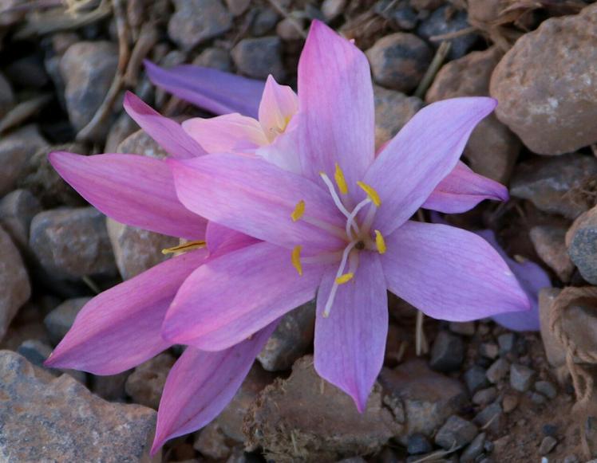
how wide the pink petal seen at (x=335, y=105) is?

0.011 m

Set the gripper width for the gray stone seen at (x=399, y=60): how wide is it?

0.012 m

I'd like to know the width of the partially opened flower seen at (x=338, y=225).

0.060 m

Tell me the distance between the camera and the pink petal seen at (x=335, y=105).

0.192 m

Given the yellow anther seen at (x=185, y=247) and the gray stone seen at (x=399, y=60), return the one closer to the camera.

the yellow anther

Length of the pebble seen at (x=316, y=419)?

0.028 m

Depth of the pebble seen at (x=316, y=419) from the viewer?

0.225 m

